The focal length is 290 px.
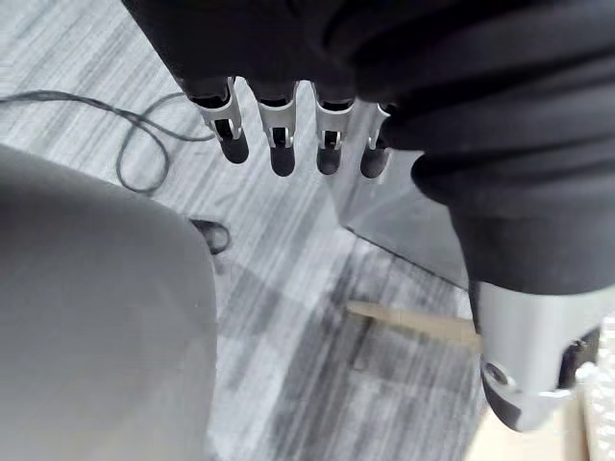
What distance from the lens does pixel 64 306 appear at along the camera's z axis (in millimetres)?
120

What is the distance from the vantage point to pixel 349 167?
0.675 meters

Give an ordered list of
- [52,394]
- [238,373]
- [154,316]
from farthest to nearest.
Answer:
1. [238,373]
2. [154,316]
3. [52,394]

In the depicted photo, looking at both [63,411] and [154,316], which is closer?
[63,411]

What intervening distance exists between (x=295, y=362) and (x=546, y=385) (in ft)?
1.816

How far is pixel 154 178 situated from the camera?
56.2cm

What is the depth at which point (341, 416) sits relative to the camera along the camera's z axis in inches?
22.39

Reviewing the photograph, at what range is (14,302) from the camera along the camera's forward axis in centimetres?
10.4

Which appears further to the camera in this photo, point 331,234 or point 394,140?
point 331,234

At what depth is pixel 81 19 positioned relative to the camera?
57.1cm

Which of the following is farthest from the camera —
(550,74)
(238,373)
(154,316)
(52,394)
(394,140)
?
(238,373)

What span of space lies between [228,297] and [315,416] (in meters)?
0.281

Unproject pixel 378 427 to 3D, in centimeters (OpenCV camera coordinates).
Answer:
(12.4, 37.8, 58.3)

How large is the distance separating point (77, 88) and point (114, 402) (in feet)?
2.172

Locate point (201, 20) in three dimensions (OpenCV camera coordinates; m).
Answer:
(-0.025, -0.048, 0.064)

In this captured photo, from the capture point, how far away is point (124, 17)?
23.59 inches

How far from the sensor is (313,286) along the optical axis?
602mm

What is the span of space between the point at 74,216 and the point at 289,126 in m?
0.112

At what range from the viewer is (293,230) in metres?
0.612

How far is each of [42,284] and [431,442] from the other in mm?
725

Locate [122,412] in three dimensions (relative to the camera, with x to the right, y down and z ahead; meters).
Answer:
(-0.087, 0.079, 0.132)

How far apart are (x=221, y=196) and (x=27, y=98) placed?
0.384 m

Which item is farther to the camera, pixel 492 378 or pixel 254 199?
pixel 254 199
